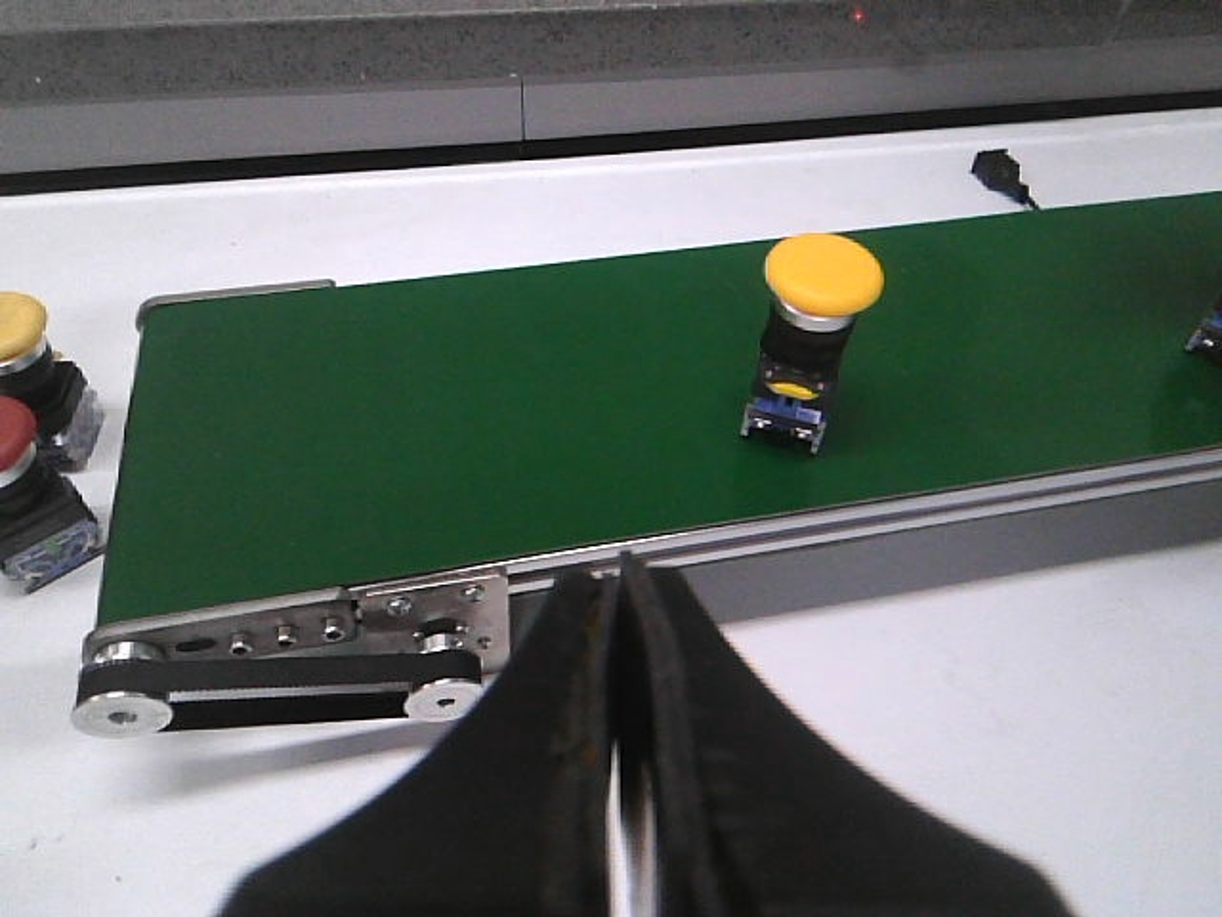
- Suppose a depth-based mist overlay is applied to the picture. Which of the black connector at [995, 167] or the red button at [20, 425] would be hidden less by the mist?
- the red button
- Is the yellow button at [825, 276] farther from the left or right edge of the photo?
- left
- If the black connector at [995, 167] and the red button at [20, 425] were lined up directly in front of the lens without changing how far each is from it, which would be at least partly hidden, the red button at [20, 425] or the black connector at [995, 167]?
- the black connector
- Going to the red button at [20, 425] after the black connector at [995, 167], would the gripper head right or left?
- left
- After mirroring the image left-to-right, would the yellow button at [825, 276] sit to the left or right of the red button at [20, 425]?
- left
